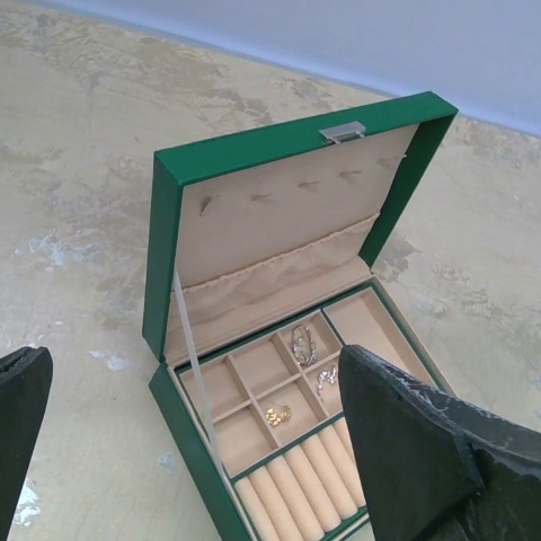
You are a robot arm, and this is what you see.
[request] Would the gripper have to move left or right to meet the green box @ 282,196? Use a full sentence.
[reply] With the gripper as reference, the green box @ 282,196 sits to the right.
[request] How far away along the pointing direction is the green box @ 282,196 from the gripper fingertips? Answer in cm. Use a full sentence.
[reply] The forward distance from the fingertips along the gripper's pointing direction to the green box @ 282,196 is 18.1 cm.
